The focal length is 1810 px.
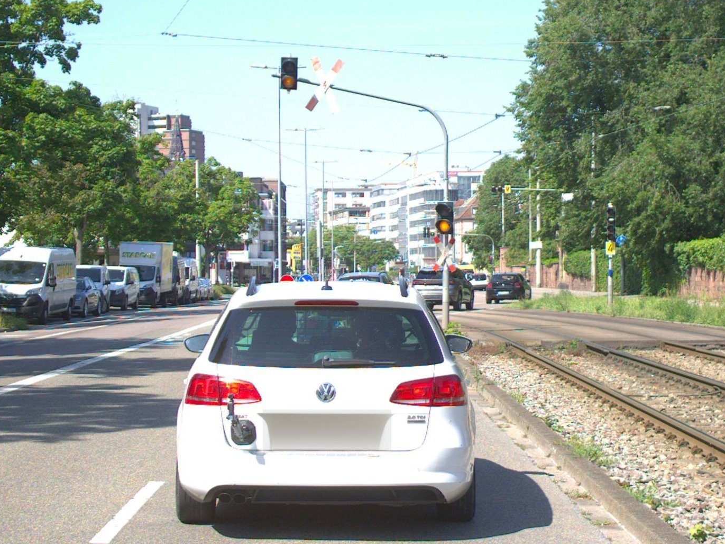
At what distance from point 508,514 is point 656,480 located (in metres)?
2.08

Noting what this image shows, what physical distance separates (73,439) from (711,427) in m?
6.45

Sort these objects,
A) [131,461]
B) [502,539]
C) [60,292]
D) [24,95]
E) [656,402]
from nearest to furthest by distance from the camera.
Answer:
[502,539], [131,461], [656,402], [60,292], [24,95]

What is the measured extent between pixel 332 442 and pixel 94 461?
504 cm

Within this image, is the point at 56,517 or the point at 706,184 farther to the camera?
the point at 706,184

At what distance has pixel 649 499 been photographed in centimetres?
1143

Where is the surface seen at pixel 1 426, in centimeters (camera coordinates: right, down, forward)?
(-343, 146, 1729)

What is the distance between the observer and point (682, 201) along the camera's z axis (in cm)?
7898

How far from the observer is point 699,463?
47.4 feet

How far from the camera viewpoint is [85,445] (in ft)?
51.1

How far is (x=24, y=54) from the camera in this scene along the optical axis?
205ft

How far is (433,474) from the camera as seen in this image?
948 centimetres

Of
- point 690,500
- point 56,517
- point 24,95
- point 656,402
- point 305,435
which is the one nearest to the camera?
point 305,435

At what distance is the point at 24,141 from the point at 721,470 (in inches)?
1883

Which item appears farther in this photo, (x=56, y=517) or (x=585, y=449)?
(x=585, y=449)

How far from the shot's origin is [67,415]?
61.8ft

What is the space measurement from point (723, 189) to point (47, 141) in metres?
32.2

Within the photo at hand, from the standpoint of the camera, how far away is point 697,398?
2196cm

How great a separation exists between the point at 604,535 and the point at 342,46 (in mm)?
32156

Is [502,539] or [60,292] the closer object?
[502,539]

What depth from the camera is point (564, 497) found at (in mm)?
12314

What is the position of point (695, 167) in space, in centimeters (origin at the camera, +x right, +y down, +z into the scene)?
(1460, -455, 7928)

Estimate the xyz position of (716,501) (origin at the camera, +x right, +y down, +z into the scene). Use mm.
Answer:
(2398, 1542, 12249)
